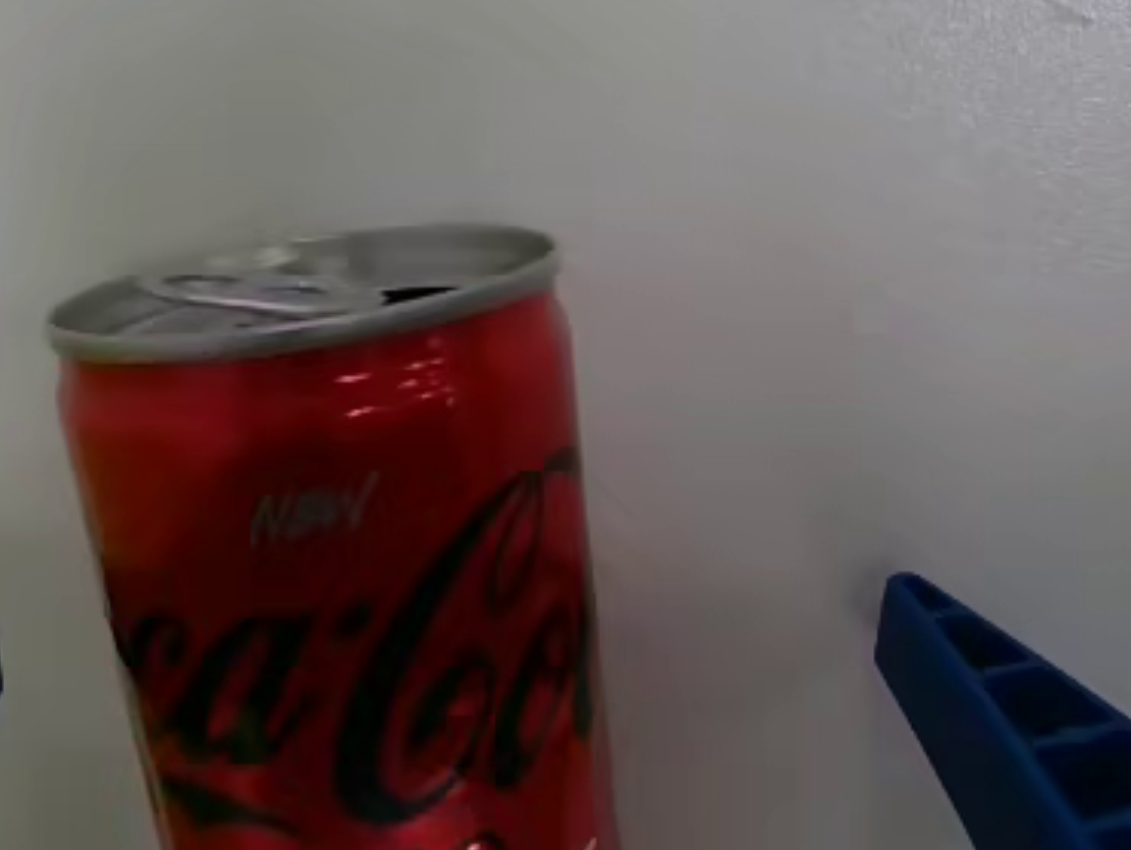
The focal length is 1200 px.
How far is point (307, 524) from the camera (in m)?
0.102
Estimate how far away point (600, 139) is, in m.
0.141
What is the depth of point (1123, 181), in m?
0.128
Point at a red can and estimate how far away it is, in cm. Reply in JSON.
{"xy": [371, 735], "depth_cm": 10.5}
